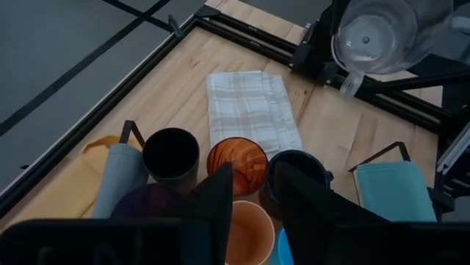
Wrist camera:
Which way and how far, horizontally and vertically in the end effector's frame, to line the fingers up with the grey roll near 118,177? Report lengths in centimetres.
left: 15.7 centimetres, down: 9.4 centimetres

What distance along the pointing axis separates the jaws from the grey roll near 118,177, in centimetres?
around 16.0 centimetres

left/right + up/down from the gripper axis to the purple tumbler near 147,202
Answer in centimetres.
left: 11.4 centimetres, down: 11.3 centimetres

